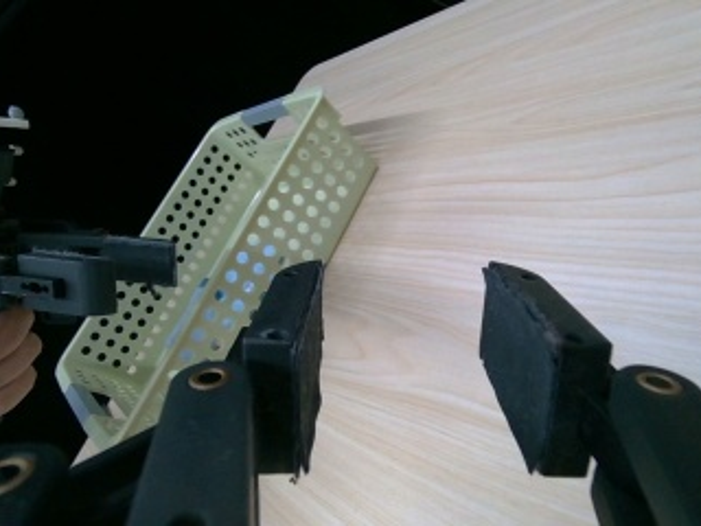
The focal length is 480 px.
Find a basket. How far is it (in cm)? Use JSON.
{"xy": [255, 211], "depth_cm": 33.0}
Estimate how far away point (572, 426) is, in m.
0.073
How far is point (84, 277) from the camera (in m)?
0.186
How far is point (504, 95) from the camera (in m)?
0.348
